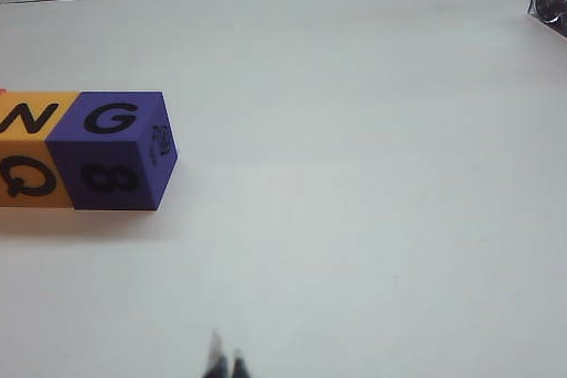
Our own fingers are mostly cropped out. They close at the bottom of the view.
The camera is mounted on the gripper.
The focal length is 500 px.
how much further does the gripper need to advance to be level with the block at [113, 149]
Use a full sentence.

In the pointing direction, the distance still to close between the jaws and the block at [113, 149] is 17.1 cm.

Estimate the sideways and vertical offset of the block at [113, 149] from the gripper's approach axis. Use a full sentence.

The sideways and vertical offset from the gripper's axis to the block at [113, 149] is 8.1 cm left and 4.6 cm down.

